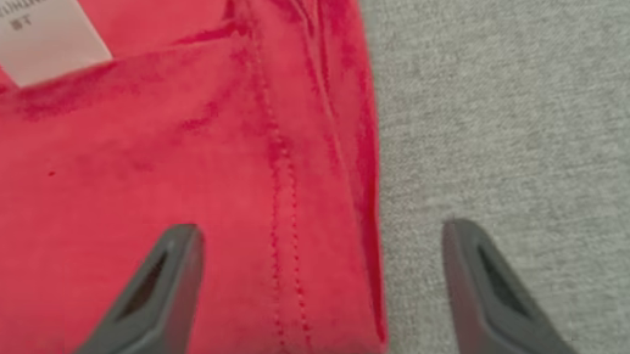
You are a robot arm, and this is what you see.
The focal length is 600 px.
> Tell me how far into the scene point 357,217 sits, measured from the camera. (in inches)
Approximately 4.9 in.
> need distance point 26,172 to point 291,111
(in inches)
Approximately 2.9 in.
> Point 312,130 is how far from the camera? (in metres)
Approximately 0.133 m.
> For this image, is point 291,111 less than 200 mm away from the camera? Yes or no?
Yes.
